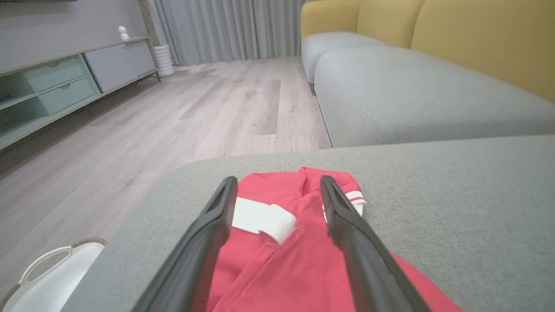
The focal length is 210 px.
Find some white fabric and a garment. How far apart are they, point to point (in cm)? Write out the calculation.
White fabric: at (259, 217), depth ~ 16.8 cm
Garment: at (288, 276), depth ~ 15.0 cm
Gap across the image ~ 4.4 cm
Depth gap = 16.8 - 15.0 = 1.8 cm
Straight-line distance = sqrt(gap across the image**2 + depth gap**2) = sqrt(4.4**2 + 1.8**2) = 4.8 cm
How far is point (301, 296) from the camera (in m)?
0.143
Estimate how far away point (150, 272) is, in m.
0.216
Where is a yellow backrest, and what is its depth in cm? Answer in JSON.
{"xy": [492, 35], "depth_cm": 75.4}
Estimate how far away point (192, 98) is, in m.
1.872
